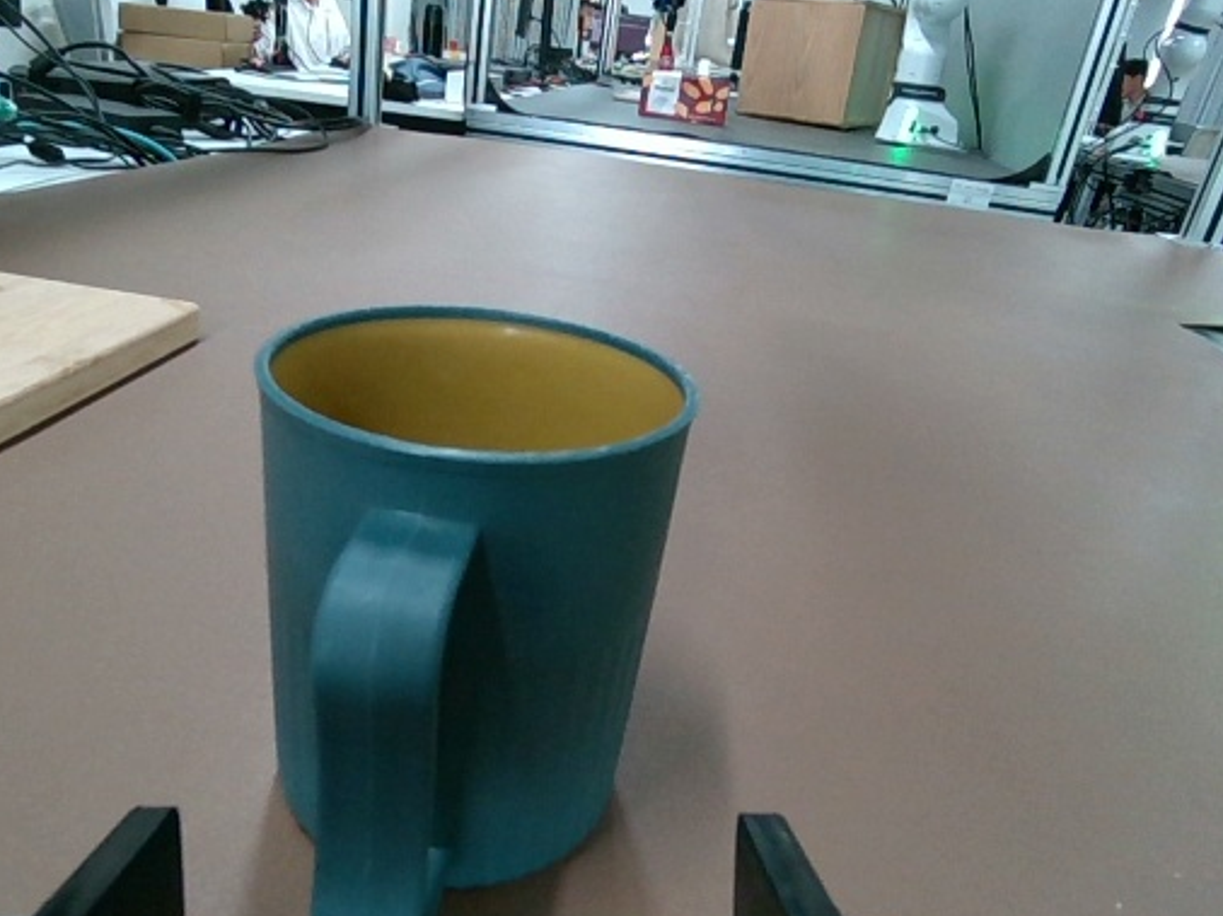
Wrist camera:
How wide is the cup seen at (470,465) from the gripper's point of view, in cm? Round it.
7

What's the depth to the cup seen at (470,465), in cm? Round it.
14

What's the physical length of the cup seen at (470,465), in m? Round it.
0.12

